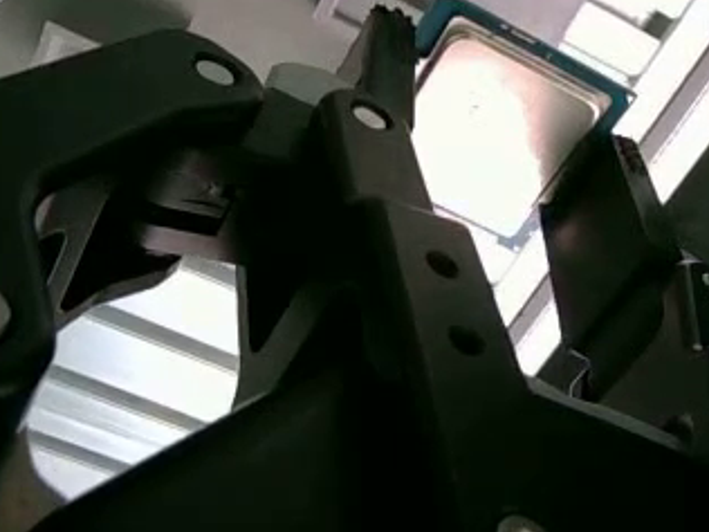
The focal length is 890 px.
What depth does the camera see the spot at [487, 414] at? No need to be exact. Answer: 0.08m
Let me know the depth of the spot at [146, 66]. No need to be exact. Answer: 0.11m
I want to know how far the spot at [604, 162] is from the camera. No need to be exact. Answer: 0.14m
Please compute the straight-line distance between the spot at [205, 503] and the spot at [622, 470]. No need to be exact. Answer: 0.04m
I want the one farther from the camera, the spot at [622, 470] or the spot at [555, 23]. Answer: the spot at [555, 23]
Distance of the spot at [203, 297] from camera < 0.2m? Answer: no
